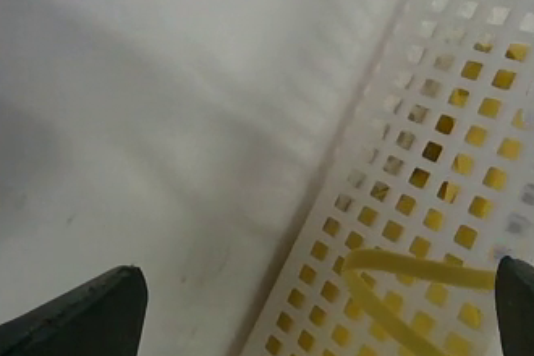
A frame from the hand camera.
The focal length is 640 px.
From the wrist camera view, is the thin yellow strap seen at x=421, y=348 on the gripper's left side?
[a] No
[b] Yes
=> a
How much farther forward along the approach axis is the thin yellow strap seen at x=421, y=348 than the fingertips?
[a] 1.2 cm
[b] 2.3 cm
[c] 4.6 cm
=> a
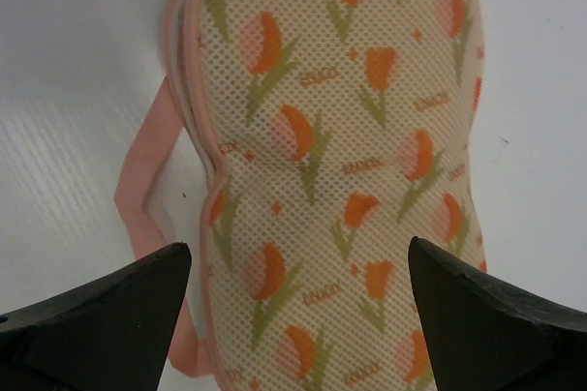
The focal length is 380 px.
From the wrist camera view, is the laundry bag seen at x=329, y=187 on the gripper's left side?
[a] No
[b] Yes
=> a
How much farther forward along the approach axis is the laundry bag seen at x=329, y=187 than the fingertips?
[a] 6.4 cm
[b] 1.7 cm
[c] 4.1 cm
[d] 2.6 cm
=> a
